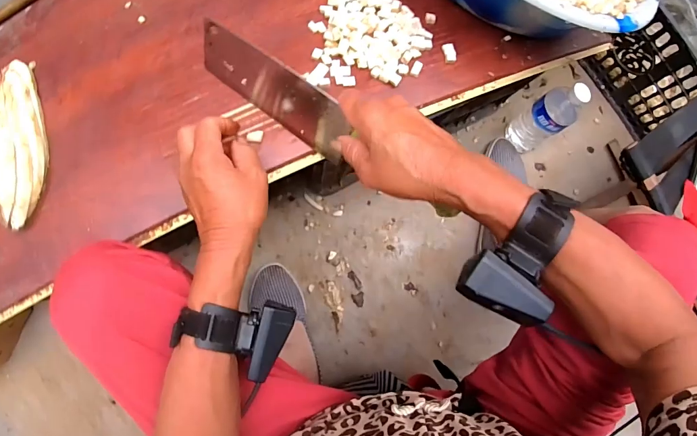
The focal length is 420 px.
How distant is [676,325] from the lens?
0.687 feet

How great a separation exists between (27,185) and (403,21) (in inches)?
17.84

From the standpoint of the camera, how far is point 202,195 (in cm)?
31.8

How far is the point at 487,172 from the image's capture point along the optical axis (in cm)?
27.5

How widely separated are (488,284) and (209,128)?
25.3 cm

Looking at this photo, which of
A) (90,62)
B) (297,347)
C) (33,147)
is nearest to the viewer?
(33,147)

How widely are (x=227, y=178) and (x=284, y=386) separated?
8.24 inches

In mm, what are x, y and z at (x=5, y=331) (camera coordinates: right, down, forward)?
(-647, 208, 565)

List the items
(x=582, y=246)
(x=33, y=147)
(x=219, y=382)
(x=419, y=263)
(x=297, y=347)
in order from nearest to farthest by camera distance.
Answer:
(x=582, y=246) → (x=219, y=382) → (x=33, y=147) → (x=297, y=347) → (x=419, y=263)

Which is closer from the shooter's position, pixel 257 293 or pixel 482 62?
pixel 482 62

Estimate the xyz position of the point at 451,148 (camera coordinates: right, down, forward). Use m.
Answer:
(0.074, -0.050, 0.288)

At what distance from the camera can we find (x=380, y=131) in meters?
0.290

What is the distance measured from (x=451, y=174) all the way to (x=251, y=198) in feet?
0.510

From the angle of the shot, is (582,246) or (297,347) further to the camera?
(297,347)

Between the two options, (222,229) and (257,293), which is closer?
(222,229)

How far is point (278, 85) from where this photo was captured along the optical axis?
0.432 metres

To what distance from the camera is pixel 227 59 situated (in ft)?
1.219

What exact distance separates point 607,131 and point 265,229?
74.1 cm

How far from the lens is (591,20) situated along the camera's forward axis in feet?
1.094

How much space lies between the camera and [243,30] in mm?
411

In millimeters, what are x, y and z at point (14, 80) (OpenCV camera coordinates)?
(-398, -172, 359)

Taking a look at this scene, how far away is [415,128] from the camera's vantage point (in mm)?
290

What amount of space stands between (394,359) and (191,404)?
0.436 meters
